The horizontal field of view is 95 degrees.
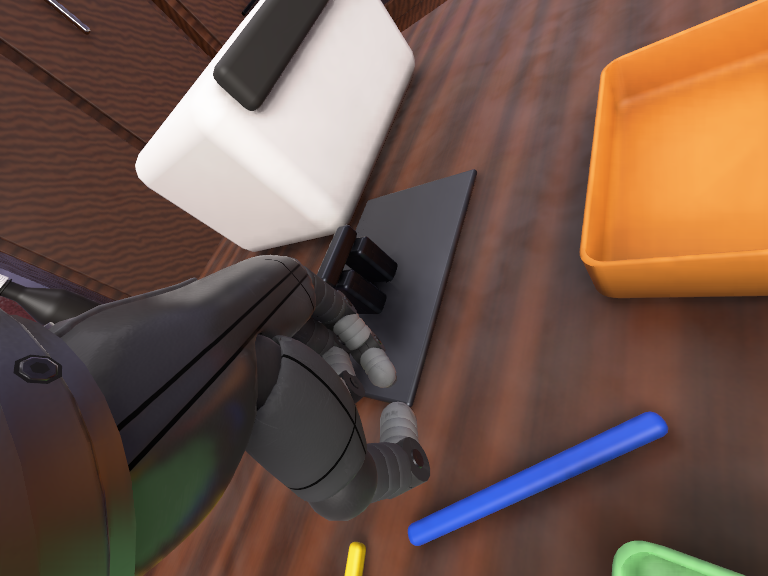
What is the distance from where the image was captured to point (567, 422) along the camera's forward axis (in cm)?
16.8

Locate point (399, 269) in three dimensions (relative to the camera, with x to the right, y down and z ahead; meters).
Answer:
(0.013, -0.015, 0.291)

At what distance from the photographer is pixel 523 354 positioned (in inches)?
7.76

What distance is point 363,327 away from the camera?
0.501 ft

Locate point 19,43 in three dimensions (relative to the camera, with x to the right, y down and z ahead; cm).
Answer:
(-119.7, -80.3, 116.6)

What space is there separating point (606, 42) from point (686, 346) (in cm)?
25.7

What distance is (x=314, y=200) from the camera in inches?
13.60

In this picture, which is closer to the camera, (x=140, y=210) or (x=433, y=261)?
(x=433, y=261)

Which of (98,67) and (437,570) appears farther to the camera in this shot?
(98,67)

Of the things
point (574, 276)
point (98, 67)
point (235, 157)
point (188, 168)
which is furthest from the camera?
point (98, 67)

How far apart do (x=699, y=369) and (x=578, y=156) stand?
0.155 metres

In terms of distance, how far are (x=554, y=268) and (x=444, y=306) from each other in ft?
0.244

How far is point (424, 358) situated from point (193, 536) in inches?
9.94

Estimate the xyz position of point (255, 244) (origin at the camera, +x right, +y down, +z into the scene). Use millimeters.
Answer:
(-168, -57, 463)

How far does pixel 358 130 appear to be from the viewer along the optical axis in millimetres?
386

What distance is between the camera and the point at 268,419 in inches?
2.81

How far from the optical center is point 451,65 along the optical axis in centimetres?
43.1

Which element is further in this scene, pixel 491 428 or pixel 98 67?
pixel 98 67

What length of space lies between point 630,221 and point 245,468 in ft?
1.080

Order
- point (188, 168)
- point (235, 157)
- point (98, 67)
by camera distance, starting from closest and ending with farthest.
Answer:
point (235, 157), point (188, 168), point (98, 67)

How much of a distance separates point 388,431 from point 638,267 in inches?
4.93

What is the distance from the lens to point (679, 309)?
0.162m

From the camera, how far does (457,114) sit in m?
0.366
